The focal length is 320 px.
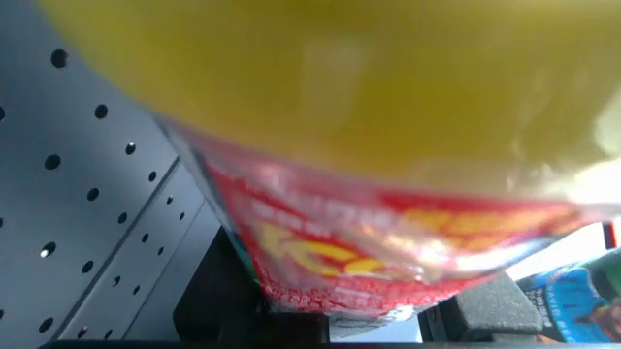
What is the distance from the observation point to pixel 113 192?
0.446ft

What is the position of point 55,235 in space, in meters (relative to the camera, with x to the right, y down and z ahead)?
(-0.092, 0.022, 0.115)

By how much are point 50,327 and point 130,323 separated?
0.058 m

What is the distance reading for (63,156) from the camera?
0.363ft

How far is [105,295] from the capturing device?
0.151 metres

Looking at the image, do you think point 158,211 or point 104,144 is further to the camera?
point 158,211

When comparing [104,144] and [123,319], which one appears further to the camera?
[123,319]

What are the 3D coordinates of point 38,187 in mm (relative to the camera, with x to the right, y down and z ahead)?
(-89, 4, 105)

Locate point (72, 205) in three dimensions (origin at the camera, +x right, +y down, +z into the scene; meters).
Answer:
(-0.088, 0.011, 0.118)

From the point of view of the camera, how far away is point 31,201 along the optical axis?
0.340 ft

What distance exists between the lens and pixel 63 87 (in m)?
0.104

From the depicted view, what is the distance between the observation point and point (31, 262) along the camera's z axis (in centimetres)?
10.9

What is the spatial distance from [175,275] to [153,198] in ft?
0.198

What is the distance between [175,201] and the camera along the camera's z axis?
0.606 ft

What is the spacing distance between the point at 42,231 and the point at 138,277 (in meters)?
0.072

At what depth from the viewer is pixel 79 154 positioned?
11.6 centimetres

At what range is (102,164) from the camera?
0.415ft

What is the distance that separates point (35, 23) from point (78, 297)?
10.5 cm

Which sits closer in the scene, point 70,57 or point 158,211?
point 70,57

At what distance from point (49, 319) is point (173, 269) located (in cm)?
7.5

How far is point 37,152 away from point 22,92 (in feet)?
0.063
